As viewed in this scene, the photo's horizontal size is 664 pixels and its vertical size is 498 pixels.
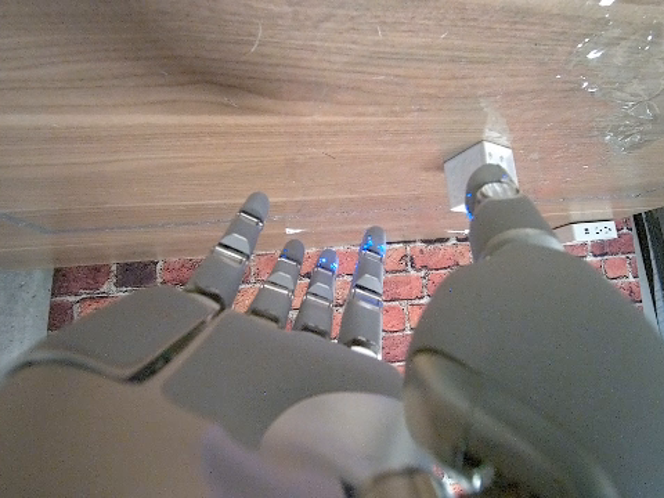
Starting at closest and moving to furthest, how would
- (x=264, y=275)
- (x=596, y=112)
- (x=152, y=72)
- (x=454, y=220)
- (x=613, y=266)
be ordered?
(x=152, y=72) < (x=596, y=112) < (x=454, y=220) < (x=264, y=275) < (x=613, y=266)

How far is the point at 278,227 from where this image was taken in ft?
1.787

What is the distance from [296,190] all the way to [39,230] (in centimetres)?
36.1

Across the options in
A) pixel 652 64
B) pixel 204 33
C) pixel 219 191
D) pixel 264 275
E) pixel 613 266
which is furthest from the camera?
pixel 613 266

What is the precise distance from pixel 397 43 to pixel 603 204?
70.4cm

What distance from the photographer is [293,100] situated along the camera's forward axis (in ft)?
0.743

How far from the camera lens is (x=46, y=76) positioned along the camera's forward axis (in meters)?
0.186

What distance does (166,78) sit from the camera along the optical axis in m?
0.195

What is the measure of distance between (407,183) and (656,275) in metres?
2.151

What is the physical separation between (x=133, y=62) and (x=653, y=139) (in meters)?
0.518

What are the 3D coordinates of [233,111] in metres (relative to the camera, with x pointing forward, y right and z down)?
(0.232, -0.073, -0.094)

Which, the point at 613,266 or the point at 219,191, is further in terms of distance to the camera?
the point at 613,266

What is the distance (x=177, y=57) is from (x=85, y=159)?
15.9 centimetres

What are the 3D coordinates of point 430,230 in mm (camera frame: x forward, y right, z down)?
(710, 230, -39)

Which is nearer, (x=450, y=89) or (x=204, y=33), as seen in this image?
(x=204, y=33)

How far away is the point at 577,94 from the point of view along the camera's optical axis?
255 millimetres

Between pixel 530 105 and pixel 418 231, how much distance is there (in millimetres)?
453

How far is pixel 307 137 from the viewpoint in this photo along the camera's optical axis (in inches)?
10.84

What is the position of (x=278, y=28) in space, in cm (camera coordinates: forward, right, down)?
(16.9, -2.8, -10.9)

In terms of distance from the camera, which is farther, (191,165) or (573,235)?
(573,235)

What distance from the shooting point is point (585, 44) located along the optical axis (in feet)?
0.664

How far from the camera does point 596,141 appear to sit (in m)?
0.345

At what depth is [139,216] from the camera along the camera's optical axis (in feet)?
1.377
